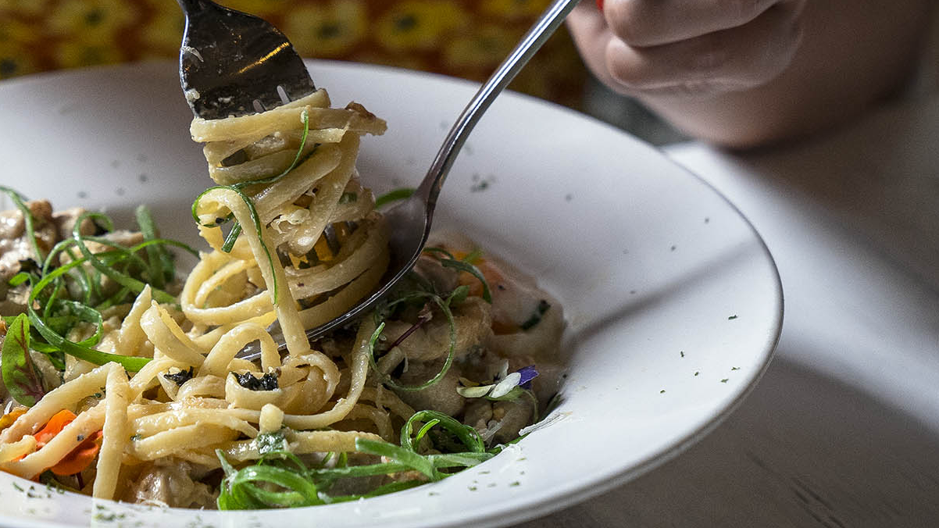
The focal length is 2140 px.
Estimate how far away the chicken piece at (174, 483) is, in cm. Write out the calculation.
Edges: (121, 481), (214, 493)
Actual span ≈ 2.5 cm
Span in pixels = √((214 - 121)² + (493 - 481)²) = 94 px
Depth = focal length · actual span / span in pixels = 2140 · 2.5 / 94 = 56.9 cm
